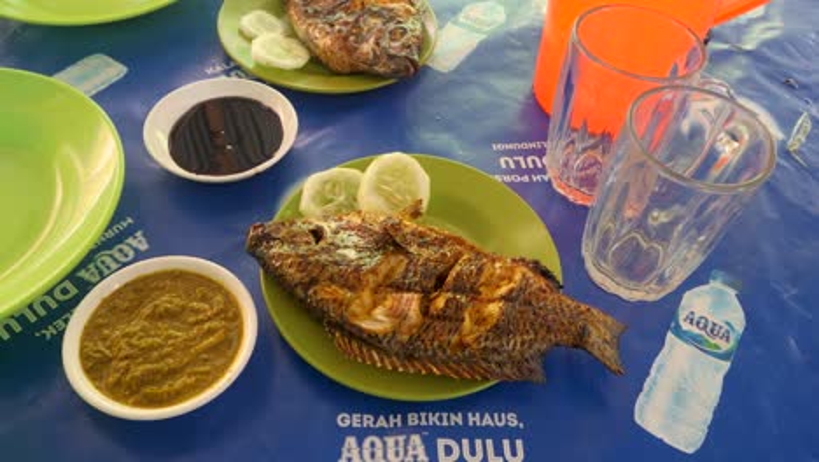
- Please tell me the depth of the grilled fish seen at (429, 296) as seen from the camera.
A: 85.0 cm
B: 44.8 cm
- B
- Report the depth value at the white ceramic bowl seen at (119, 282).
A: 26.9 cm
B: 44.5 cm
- B
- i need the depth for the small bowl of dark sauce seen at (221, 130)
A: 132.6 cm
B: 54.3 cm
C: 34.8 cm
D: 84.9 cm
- B
